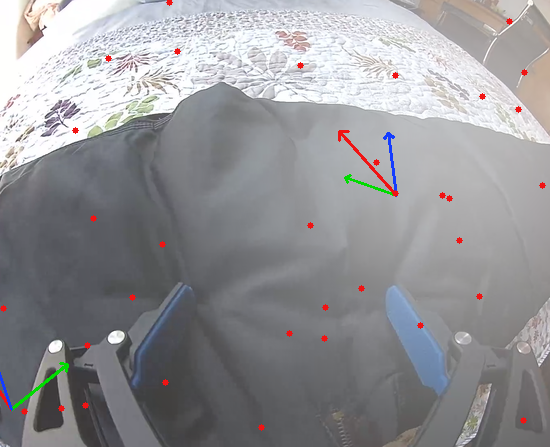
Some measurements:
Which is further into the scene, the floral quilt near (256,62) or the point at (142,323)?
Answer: the floral quilt near (256,62)
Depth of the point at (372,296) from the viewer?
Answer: 0.102 metres
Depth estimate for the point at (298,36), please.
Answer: 0.338 metres
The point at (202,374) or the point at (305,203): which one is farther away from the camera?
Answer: the point at (305,203)
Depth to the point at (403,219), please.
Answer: 0.110 metres
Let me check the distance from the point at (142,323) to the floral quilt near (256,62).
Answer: 0.324 metres
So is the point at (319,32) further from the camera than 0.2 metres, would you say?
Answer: yes
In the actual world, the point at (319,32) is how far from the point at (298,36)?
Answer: 0.053 metres
